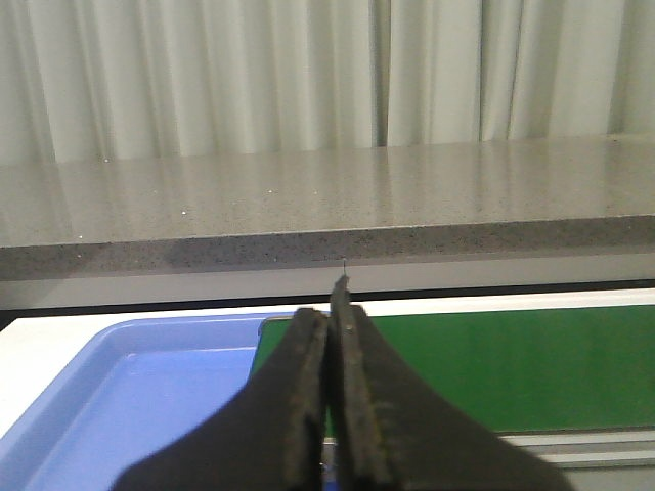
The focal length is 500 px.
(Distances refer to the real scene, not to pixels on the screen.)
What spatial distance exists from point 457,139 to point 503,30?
245 millimetres

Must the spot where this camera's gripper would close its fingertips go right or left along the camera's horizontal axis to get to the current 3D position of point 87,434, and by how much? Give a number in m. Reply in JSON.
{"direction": "left", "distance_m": 0.199}

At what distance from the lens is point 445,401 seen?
0.253 feet

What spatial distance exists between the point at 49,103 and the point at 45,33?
14.7 centimetres

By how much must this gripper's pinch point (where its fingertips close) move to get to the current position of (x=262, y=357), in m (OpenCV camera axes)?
(-0.050, 0.069, 0.275)

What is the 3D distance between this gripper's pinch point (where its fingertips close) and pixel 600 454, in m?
0.27

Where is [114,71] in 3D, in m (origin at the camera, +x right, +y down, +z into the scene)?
(-0.466, -0.336, 1.109)

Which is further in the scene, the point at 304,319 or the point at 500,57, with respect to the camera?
the point at 500,57

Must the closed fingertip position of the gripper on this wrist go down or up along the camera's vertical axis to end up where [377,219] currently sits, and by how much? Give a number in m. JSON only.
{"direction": "up", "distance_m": 0.040}

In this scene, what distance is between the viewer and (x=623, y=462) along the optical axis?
31.1cm

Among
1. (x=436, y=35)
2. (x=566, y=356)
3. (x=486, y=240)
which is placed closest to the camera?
(x=566, y=356)

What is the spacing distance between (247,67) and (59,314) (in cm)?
67.0

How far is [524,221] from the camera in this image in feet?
1.99

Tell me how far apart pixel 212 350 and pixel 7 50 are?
3.084 ft

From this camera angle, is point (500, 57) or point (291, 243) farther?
point (500, 57)

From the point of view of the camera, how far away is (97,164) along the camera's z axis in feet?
3.80

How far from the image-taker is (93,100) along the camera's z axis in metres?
1.16

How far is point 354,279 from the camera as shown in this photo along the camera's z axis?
0.63 metres

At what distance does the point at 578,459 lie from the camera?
1.013 ft

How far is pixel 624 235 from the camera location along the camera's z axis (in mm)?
610

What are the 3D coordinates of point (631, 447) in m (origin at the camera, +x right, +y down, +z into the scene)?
(0.182, 0.133, 0.304)

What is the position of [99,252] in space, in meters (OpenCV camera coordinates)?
(-0.275, 0.032, 0.612)

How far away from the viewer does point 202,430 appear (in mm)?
62

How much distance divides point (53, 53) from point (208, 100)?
334 mm

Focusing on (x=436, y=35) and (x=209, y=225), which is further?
(x=436, y=35)

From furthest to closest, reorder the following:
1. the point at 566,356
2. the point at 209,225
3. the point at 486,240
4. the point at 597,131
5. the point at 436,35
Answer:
1. the point at 597,131
2. the point at 436,35
3. the point at 209,225
4. the point at 486,240
5. the point at 566,356

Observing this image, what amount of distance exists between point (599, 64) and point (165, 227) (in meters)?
1.00
